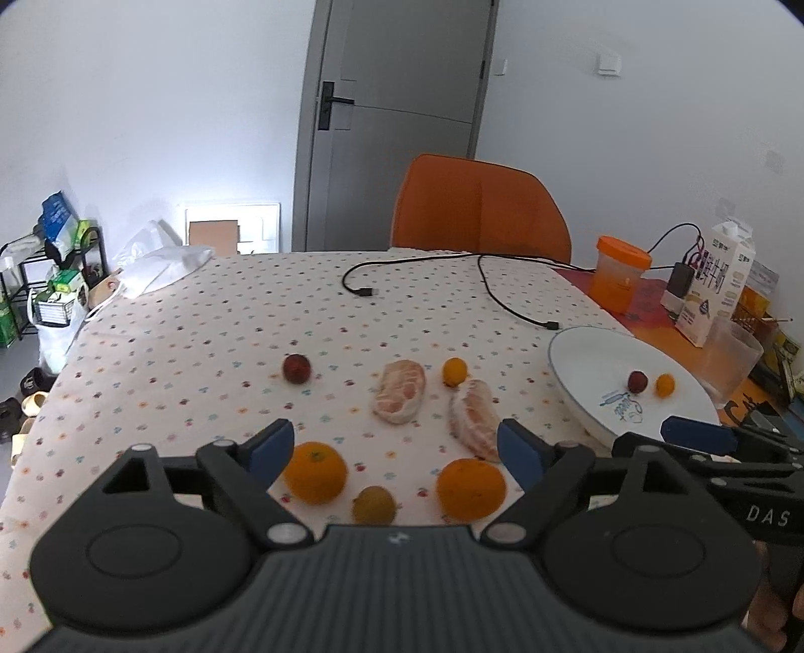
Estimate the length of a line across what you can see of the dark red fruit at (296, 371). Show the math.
Physical size ≈ 2.6 cm
Edge pixels: (296, 353), (296, 385)
Size in pixels = 385 − 353 = 32 px
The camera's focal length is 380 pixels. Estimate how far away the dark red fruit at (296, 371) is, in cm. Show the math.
Depth = focal length × physical size ÷ size in pixels = 380 × 2.6 ÷ 32 = 30.9 cm
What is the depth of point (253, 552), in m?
0.054
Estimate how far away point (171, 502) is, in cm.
6.0
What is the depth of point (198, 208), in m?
1.483
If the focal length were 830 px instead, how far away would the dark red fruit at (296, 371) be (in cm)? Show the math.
Depth = focal length × physical size ÷ size in pixels = 830 × 2.6 ÷ 32 = 67.4 cm
